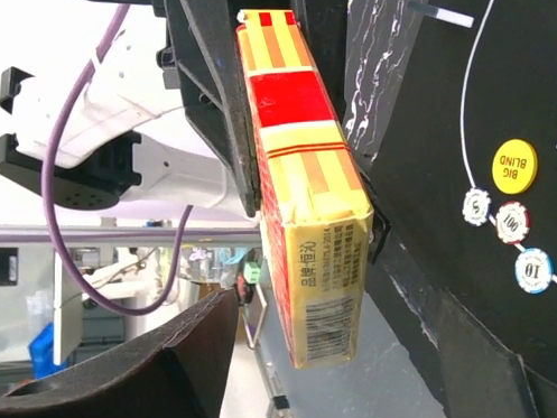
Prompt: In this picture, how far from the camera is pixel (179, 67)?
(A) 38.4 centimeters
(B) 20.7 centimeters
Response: B

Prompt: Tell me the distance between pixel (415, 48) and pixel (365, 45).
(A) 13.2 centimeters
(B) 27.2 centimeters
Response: A

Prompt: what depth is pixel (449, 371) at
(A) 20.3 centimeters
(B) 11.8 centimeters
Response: B

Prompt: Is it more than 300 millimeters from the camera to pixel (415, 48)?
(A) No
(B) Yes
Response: B

